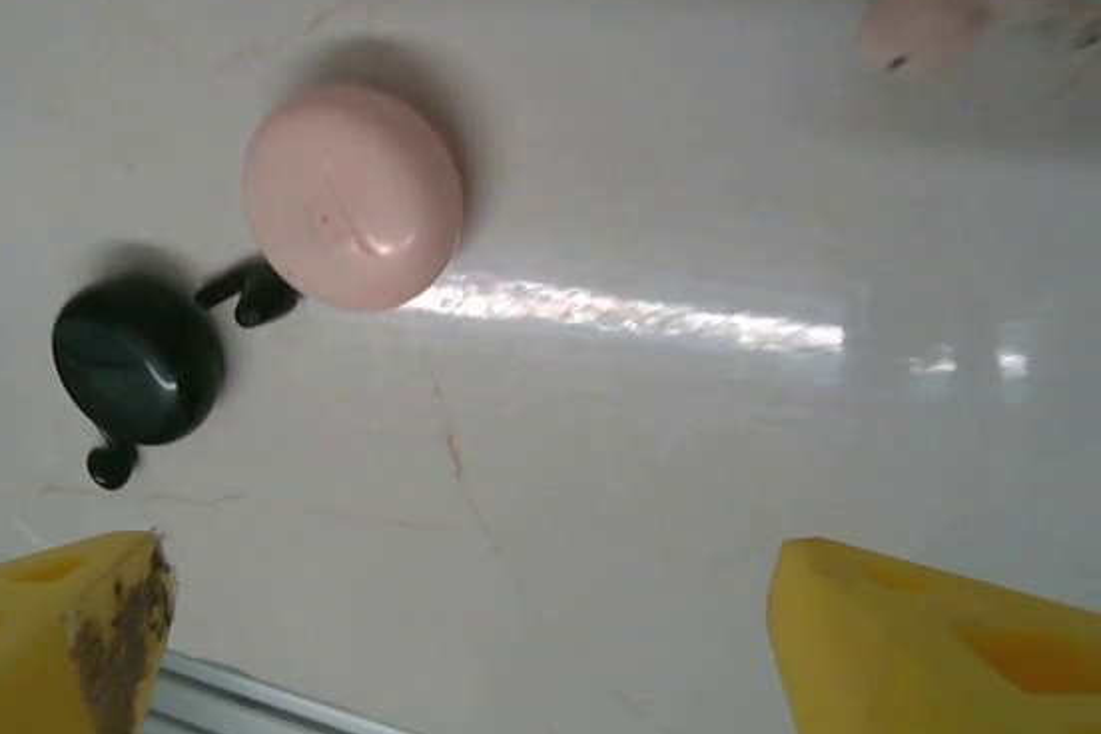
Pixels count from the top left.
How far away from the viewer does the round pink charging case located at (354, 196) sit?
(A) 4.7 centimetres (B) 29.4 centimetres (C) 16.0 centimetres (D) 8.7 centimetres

(C) 16.0 centimetres

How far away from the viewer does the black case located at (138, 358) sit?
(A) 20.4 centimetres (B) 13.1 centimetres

(A) 20.4 centimetres

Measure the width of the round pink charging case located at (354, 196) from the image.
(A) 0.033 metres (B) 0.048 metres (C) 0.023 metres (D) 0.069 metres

(B) 0.048 metres

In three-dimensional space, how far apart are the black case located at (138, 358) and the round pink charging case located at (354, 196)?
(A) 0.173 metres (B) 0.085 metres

(B) 0.085 metres

